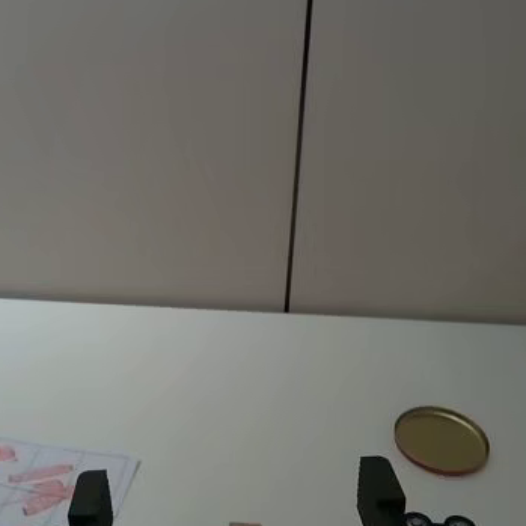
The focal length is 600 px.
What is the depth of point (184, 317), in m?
0.549
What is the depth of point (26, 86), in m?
0.461
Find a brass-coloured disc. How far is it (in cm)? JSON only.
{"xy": [436, 437], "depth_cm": 43.3}
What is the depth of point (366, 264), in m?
0.525
